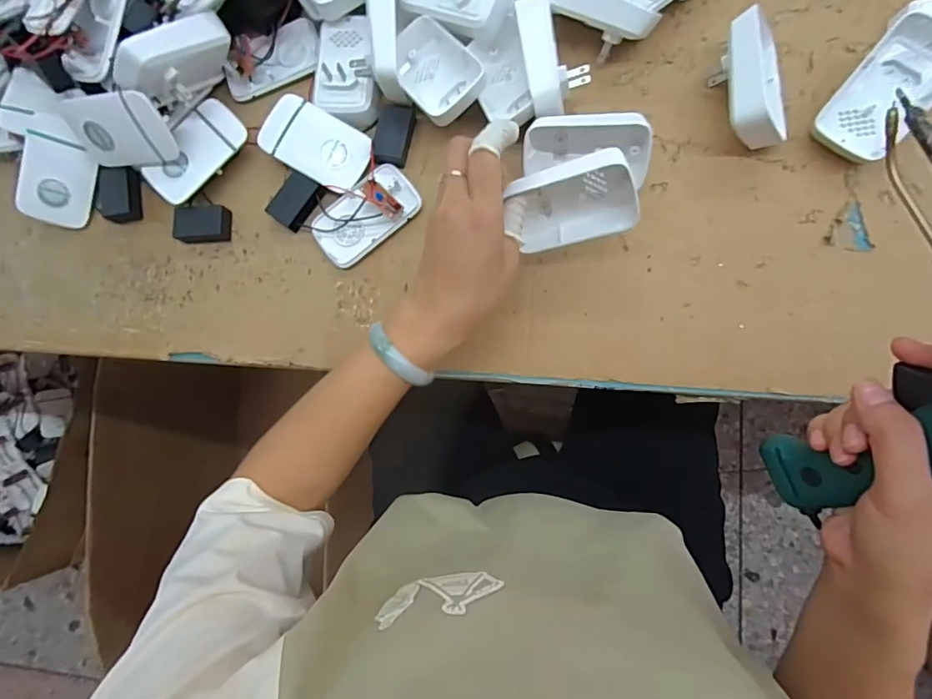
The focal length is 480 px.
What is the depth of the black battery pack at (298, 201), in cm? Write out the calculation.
Edge pixels: (311, 179), (279, 223)
Real size: about 4.9 cm
Size in pixels = sqrt((311 - 279)^2 + (223 - 179)^2) = 54 px
Distance = focal length * real size / size in pixels = 480 * 4.9 / 54 = 43.6 cm
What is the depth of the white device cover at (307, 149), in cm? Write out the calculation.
Edge pixels: (266, 117), (364, 172)
Real size: about 10.1 cm
Size in pixels = sqrt((364 - 266)^2 + (172 - 117)^2) = 112 px
Distance = focal length * real size / size in pixels = 480 * 10.1 / 112 = 43.3 cm
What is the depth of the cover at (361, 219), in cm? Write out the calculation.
Edge pixels: (321, 250), (409, 181)
Real size: about 9.9 cm
Size in pixels = sqrt((409 - 321)^2 + (250 - 181)^2) = 112 px
Distance = focal length * real size / size in pixels = 480 * 9.9 / 112 = 42.4 cm
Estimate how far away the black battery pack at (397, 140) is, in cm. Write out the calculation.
Edge pixels: (400, 104), (386, 163)
Real size: about 5.4 cm
Size in pixels = sqrt((400 - 386)^2 + (163 - 104)^2) = 61 px
Distance = focal length * real size / size in pixels = 480 * 5.4 / 61 = 42.5 cm
